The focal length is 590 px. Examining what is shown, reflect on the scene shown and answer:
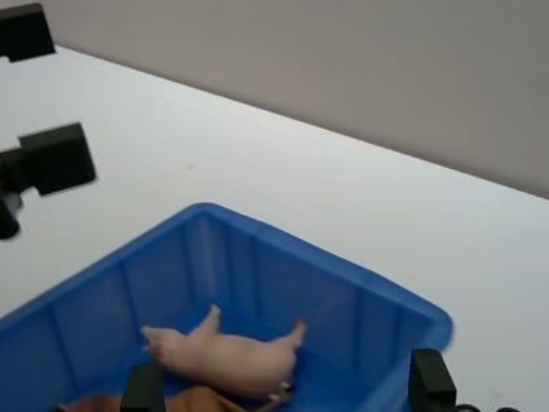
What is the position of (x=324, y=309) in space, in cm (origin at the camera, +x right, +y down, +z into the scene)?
(2.8, 5.9, 33.3)

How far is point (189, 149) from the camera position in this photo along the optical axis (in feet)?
1.938

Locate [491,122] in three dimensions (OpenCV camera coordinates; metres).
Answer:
(0.185, -0.072, 0.509)

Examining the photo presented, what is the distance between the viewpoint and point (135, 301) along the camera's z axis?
349 millimetres

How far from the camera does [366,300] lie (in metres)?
0.308

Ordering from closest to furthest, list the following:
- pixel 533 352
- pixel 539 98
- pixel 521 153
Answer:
pixel 533 352 < pixel 539 98 < pixel 521 153

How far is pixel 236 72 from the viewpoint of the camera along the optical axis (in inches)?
26.81

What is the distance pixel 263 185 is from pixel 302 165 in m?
0.046

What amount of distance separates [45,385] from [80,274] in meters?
0.063

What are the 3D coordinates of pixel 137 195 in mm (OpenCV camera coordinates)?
(-122, -9, 525)

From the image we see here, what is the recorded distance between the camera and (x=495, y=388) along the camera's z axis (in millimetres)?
335

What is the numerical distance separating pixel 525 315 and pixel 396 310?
0.136 metres

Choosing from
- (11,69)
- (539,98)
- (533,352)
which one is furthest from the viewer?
(11,69)

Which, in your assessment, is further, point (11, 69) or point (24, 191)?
point (11, 69)

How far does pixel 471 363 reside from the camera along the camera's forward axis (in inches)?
13.86

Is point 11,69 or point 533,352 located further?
point 11,69

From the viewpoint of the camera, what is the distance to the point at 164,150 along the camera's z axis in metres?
0.590

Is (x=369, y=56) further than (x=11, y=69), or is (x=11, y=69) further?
(x=11, y=69)

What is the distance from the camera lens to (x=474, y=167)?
53.8cm

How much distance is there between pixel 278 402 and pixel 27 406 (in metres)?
0.134

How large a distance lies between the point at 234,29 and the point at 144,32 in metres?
0.165

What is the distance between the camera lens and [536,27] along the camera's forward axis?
0.452 metres

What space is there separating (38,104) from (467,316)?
1.790 feet
